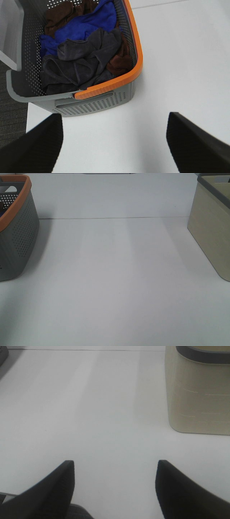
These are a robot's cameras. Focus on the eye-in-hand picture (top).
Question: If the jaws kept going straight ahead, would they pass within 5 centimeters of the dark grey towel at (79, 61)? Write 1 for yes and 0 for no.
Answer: 0

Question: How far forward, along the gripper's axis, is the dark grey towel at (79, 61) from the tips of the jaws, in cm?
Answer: 35.1 centimeters

